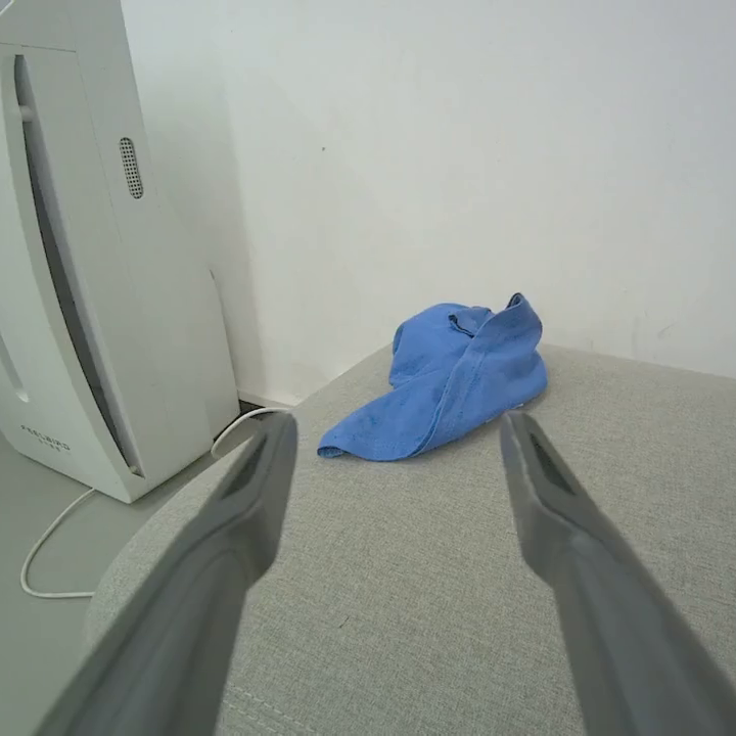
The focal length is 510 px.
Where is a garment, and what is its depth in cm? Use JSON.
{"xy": [466, 374], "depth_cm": 41.4}
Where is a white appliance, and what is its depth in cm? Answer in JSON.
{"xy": [62, 257], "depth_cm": 71.5}
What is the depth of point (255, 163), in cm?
91.7
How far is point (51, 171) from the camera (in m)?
0.653
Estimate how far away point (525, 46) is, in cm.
64.7
